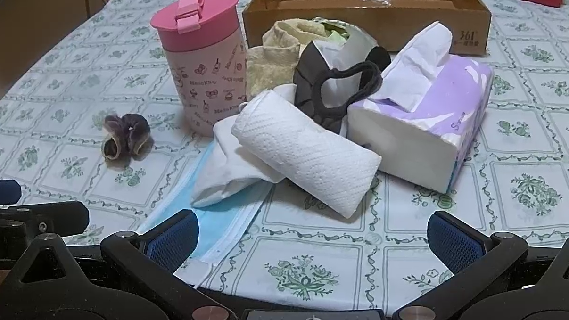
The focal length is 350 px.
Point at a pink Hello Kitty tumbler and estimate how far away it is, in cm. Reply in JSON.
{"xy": [200, 62], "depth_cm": 32.3}
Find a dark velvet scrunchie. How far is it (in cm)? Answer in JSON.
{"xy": [126, 135], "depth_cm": 34.4}
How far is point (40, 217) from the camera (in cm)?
13.4
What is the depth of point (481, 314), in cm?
5.3
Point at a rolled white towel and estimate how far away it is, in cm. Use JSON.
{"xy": [309, 156], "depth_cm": 27.4}
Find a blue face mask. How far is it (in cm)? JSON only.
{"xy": [215, 227], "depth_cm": 28.1}
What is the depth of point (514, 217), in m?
0.258
